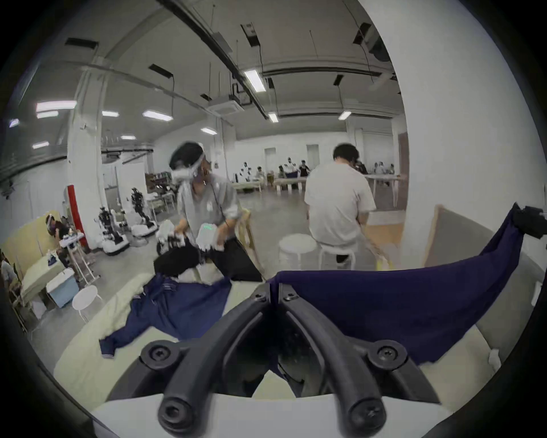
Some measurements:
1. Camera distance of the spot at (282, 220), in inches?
roughly 138.7 inches
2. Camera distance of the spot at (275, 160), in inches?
roughly 319.7 inches
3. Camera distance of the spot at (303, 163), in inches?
roughly 318.4 inches
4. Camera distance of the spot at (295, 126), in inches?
roughly 293.9 inches
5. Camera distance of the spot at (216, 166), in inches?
roughly 324.1 inches
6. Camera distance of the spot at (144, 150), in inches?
roughly 291.9 inches
